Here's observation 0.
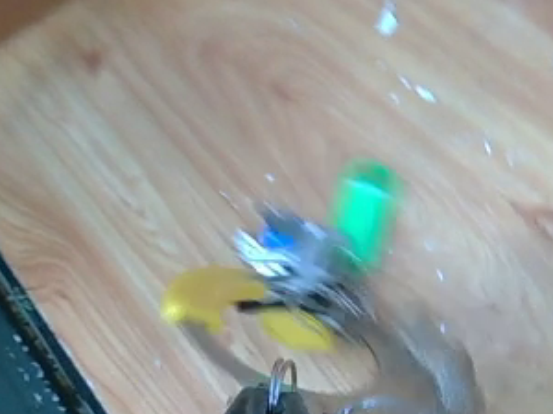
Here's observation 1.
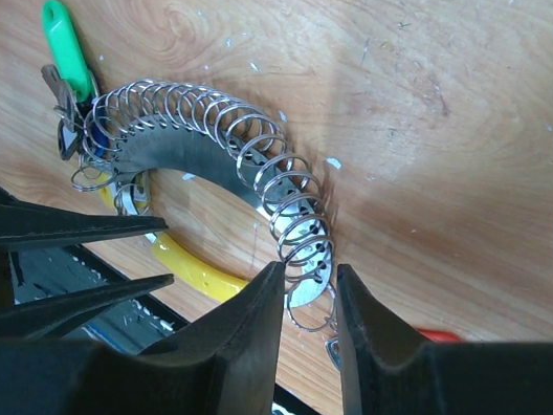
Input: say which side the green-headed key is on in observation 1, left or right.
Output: left
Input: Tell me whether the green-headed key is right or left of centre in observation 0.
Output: right
